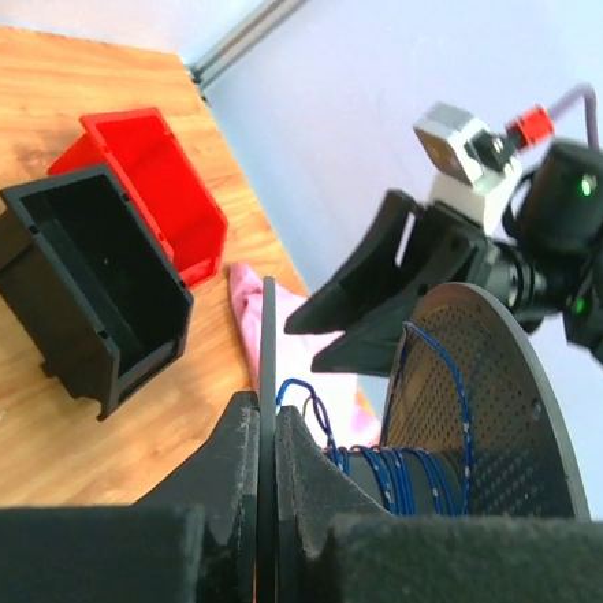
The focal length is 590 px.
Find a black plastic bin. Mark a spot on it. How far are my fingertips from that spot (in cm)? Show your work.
Where the fingertips would meet: pixel (267, 408), depth ≈ 14.9 cm
Black plastic bin: pixel (79, 317), depth ≈ 43.0 cm
Ahead = object depth − fingertip depth = 43.0 − 14.9 = 28.1 cm
Right of the fingertips ≈ -13.8 cm
Down from the fingertips ≈ -3.0 cm
Total distance = √(ahead² + right² + down²) = √(28.1² + (-13.8)² + (-3.0)²) = 31.4 cm
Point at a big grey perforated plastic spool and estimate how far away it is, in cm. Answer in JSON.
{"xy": [523, 481], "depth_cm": 13.6}
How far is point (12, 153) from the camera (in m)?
0.537
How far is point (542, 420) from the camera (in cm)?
13.2
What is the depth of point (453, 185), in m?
0.378
